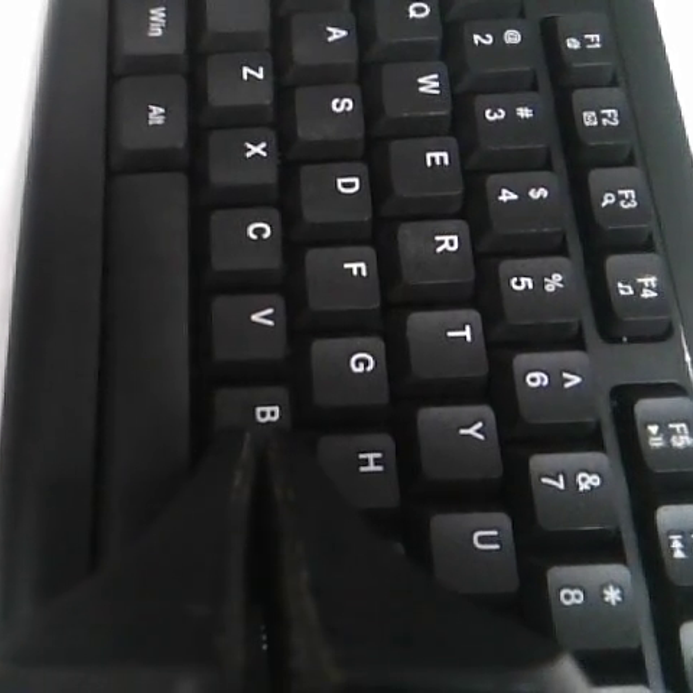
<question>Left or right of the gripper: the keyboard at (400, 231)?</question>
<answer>Right, no doubt.</answer>
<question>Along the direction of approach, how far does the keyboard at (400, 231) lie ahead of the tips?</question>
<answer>41 mm ahead.</answer>
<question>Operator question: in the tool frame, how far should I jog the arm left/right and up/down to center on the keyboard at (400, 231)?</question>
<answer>It's 29 mm right and 39 mm up in the gripper's frame.</answer>
